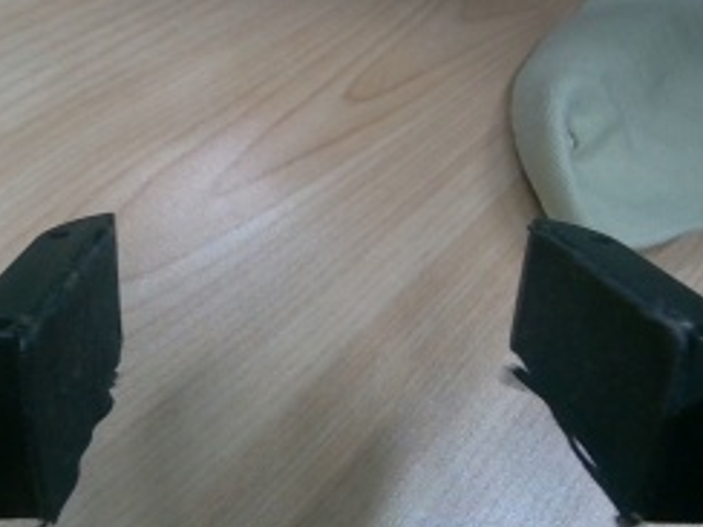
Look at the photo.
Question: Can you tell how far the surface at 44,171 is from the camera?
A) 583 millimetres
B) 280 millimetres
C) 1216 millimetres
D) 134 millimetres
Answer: D

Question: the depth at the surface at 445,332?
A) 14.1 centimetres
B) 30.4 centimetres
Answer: A

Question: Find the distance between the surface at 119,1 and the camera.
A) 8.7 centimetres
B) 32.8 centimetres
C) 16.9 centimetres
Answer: C

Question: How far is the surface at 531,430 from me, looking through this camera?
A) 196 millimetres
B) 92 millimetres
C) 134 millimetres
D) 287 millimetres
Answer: C

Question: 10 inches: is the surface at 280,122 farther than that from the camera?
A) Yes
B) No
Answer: B

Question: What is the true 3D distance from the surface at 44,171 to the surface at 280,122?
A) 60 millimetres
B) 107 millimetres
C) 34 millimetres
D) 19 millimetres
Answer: A

